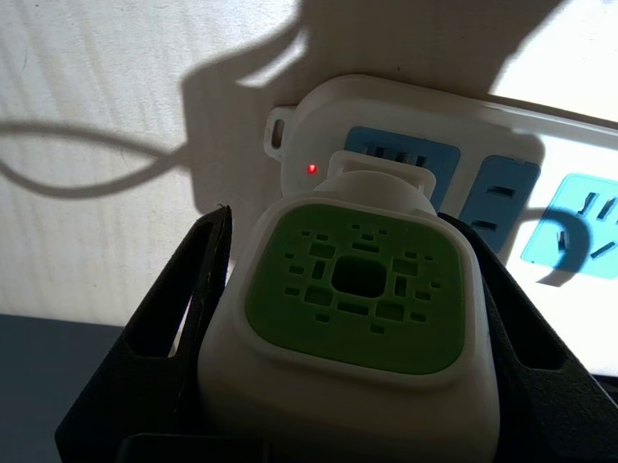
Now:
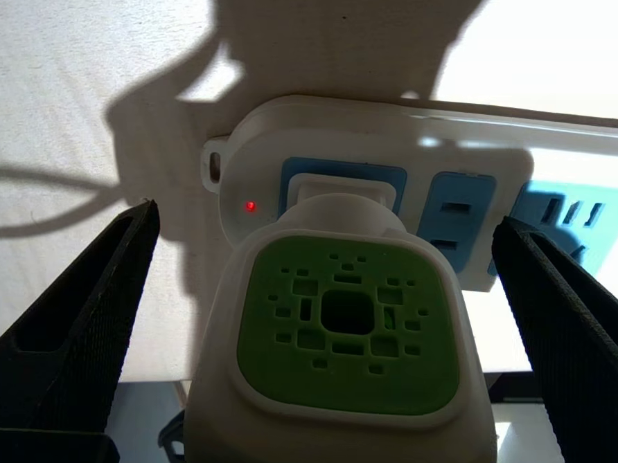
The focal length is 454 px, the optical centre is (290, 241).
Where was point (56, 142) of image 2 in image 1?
[161, 81]
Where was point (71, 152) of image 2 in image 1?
[173, 93]
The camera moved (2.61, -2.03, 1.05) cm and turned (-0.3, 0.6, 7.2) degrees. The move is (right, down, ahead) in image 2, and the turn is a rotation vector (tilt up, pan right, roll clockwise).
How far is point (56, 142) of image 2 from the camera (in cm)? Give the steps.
Match in image 1: (161, 81)
Lens distortion: small
With the camera's turn undone = (161, 81) rotated by (0.3, -0.6, -7.2) degrees = (136, 96)
Shift in x = 136 − 56 = 80 px
Pixels from centre = 136 − 290 = -154 px
Depth = (focal length × move right − pixels from centre × move ahead) / shift = (454 × 2.61 − (-154) × 1.05) / 80 = (1184.94 − (-161.7)) / 80 = 1346.64 / 80 = 16.8 cm
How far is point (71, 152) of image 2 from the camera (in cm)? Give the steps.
Match in image 1: (173, 93)
Lens distortion: small
With the camera's turn undone = (173, 93) rotated by (0.3, -0.6, -7.2) degrees = (150, 106)
Shift in x = 150 − 71 = 79 px
Pixels from centre = 150 − 290 = -140 px
Depth = (focal length × move right − pixels from centre × move ahead) / shift = (454 × 2.61 − (-140) × 1.05) / 79 = (1184.94 − (-147)) / 79 = 1331.94 / 79 = 16.9 cm
